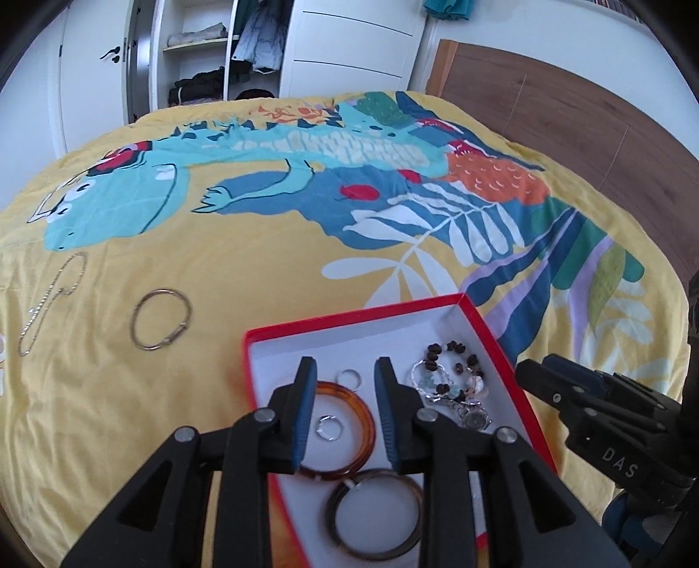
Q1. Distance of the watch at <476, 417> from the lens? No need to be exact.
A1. Around 19 centimetres

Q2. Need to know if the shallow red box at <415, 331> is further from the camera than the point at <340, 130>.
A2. No

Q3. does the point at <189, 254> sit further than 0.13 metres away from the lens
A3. Yes

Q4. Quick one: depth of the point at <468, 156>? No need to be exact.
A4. Around 55 centimetres

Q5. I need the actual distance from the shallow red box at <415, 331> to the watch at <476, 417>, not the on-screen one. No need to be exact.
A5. Around 10 centimetres

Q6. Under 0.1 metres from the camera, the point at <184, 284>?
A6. No

